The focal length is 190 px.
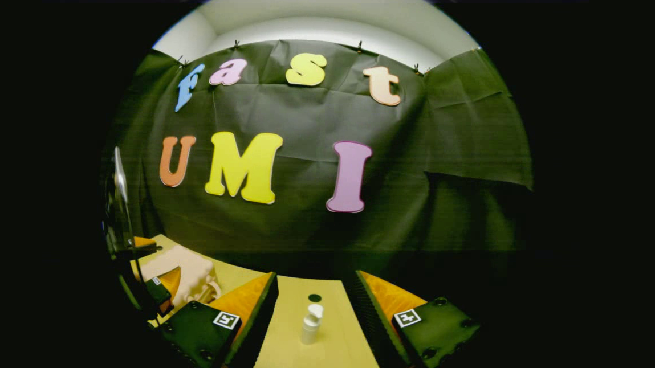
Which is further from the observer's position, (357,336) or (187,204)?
(187,204)

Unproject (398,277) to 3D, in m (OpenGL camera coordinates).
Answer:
(0.407, -0.569, -0.862)

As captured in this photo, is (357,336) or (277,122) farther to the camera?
(277,122)

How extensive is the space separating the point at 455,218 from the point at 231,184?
3.635 ft

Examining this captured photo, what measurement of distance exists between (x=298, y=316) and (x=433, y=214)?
848mm

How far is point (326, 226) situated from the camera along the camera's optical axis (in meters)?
0.807

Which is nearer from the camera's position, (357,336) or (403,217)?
(357,336)

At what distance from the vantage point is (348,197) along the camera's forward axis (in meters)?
0.788

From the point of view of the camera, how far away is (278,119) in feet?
2.565

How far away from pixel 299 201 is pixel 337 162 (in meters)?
0.247

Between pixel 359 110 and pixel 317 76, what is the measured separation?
297 mm

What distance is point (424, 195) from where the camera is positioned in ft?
2.842

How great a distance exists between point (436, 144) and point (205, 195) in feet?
4.078

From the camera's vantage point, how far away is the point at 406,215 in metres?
0.851

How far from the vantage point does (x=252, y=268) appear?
30.43 inches

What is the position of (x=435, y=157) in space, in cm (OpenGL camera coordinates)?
(59.3, 18.3, -90.1)

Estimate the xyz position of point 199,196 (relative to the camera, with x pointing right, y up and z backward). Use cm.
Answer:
(-62.8, -4.8, -77.1)

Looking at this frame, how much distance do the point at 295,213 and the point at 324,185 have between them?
181 mm

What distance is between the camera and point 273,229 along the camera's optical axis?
0.776 metres

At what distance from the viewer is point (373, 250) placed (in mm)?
835

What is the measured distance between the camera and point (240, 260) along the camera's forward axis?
30.14 inches
